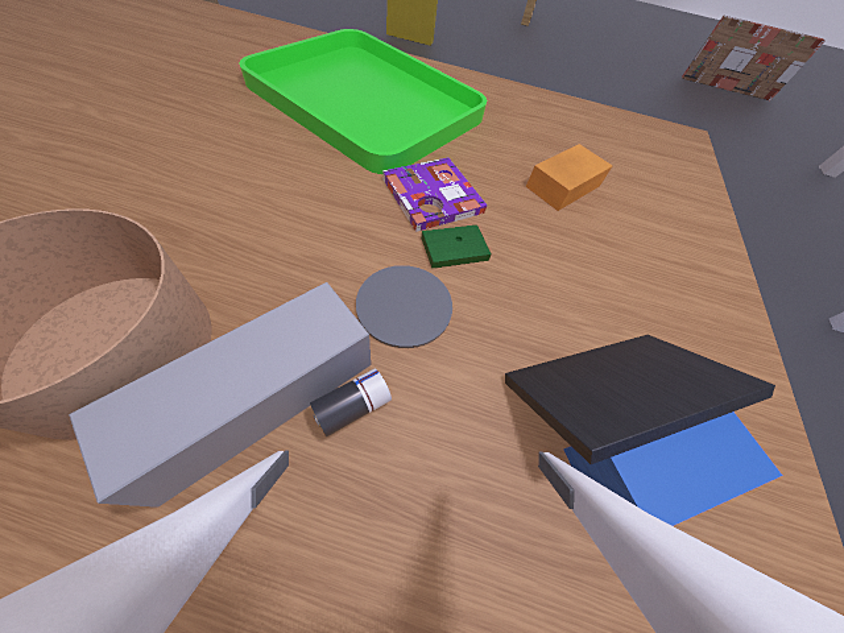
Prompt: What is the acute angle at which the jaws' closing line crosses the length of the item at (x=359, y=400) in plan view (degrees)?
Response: 33

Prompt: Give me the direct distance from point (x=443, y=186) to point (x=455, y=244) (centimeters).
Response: 8.5

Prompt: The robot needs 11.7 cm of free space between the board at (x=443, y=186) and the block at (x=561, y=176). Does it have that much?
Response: No

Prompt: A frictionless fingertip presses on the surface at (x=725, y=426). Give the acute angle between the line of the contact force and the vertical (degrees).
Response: 0

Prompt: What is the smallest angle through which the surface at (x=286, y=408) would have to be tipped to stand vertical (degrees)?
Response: 0

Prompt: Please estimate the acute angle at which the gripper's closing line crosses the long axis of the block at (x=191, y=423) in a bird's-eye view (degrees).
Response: 39

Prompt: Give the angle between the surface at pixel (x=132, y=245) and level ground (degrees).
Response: 88

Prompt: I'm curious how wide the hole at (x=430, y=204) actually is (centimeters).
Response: 2.7

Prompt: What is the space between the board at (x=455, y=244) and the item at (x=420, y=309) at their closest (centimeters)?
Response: 0.8

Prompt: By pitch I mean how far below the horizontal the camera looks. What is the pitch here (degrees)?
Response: 58

